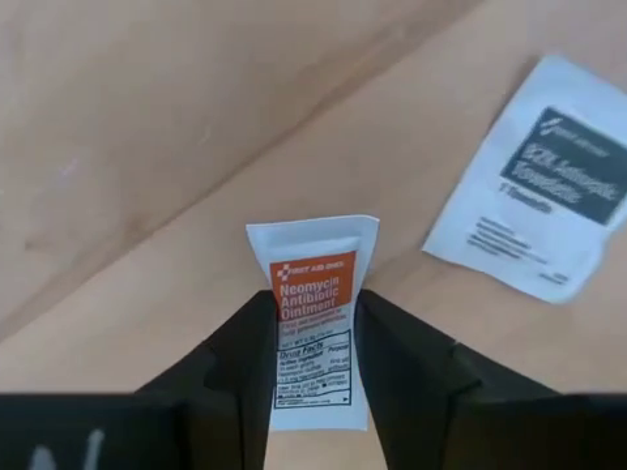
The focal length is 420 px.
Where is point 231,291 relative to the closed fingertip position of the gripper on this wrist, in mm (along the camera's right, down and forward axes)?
(-25, -3, 14)

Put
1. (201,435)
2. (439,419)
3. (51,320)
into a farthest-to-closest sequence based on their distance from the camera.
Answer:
(51,320) → (439,419) → (201,435)

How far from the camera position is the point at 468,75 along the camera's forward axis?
0.351ft

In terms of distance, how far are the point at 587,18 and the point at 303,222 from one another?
3.26 inches

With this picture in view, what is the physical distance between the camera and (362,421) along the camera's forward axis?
0.121 meters

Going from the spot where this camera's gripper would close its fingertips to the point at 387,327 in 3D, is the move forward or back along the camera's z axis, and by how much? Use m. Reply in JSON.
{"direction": "back", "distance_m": 0.026}

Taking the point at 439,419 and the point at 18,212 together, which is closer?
the point at 439,419

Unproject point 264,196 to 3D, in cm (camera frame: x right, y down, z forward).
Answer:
(-1.3, -1.0, 11.4)

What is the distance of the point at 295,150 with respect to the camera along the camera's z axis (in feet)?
0.361

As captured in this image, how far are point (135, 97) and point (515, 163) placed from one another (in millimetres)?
99

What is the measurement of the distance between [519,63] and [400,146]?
0.034 m

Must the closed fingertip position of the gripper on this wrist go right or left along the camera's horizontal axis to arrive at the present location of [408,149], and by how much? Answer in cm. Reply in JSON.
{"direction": "right", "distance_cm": 2.3}

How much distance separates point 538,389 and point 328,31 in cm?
8.4

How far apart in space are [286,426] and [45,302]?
0.264 feet

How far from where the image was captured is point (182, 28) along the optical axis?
0.096 m

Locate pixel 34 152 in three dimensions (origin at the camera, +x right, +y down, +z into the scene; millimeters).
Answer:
(-72, -21, 103)

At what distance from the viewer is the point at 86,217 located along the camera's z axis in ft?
0.365

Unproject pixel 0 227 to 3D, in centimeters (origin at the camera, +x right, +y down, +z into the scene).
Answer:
(-8.7, -0.2, 11.0)

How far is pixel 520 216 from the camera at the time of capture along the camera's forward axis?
0.401 feet

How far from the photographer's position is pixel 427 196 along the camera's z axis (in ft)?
0.389

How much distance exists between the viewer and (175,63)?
0.324 feet

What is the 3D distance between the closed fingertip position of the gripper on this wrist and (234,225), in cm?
3.3

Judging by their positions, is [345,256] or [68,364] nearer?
[345,256]

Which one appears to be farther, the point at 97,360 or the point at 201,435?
the point at 97,360

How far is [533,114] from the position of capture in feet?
0.365

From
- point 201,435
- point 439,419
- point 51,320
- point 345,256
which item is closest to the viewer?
point 201,435

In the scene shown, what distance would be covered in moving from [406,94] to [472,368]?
0.225ft
